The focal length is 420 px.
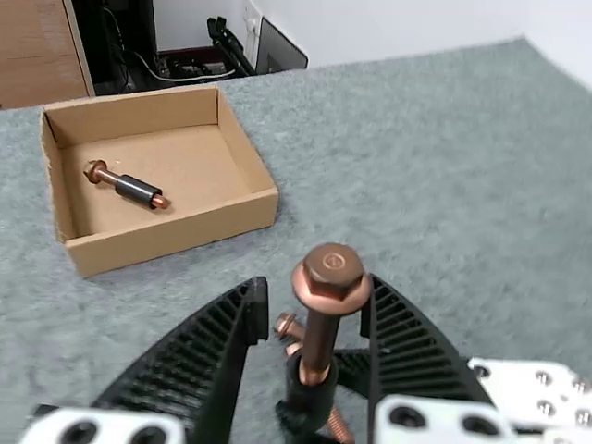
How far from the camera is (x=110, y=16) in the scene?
1.39 metres

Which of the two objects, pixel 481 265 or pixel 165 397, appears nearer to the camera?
pixel 165 397

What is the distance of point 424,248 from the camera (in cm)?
35.8

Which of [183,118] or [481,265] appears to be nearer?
[481,265]

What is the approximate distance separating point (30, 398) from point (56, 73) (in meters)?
0.95

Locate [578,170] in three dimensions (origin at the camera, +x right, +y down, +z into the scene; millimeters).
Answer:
(304, -49, 435)

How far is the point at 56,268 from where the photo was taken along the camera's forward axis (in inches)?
13.04

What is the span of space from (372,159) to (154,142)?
0.726 feet

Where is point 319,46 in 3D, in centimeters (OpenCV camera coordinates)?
(8.8, -42.5, 104.7)

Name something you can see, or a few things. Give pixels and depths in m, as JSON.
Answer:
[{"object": "copper-coloured bolt", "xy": [330, 278], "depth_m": 0.110}]

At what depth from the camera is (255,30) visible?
1.33 m

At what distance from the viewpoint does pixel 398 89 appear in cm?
53.0

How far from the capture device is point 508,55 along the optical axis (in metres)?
0.60

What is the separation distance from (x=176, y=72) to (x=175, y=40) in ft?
0.36

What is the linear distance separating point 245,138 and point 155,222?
0.12 meters

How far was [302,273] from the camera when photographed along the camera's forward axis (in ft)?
0.39

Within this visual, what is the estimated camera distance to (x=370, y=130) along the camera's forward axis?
1.541 feet

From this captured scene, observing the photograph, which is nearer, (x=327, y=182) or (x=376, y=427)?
(x=376, y=427)
